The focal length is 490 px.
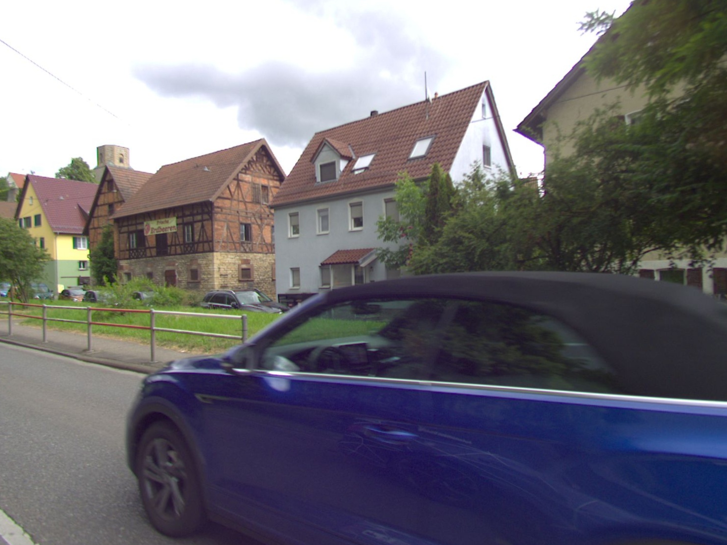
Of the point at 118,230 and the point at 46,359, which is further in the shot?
the point at 118,230

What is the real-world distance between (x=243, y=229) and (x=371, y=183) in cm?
1409

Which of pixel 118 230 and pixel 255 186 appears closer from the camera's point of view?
pixel 255 186

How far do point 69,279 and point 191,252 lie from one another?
32091 mm

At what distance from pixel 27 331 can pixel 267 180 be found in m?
23.4

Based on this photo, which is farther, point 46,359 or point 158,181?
point 158,181

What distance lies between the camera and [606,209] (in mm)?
6860

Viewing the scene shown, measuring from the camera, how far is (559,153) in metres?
8.13

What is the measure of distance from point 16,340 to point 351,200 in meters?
15.2

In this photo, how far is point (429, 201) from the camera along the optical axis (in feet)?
61.5

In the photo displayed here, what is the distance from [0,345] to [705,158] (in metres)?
14.9

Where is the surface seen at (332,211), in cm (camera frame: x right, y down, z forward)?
(-158, -300, 2468)

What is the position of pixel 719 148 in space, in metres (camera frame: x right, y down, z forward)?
(3.49, -1.19, 5.11)

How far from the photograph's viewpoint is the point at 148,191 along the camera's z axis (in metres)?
38.4

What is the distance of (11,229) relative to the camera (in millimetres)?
21883

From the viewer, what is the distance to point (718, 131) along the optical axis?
219 inches

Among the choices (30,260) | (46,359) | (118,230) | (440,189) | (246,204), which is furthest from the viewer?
(118,230)

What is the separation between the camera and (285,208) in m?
26.9

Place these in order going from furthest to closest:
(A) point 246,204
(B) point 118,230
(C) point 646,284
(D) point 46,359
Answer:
(B) point 118,230, (A) point 246,204, (D) point 46,359, (C) point 646,284

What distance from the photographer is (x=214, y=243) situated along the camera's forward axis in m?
31.7

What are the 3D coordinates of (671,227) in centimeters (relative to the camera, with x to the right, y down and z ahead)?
(437, -63, 733)

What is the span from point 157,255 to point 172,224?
2843mm

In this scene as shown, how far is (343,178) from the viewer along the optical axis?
81.2ft
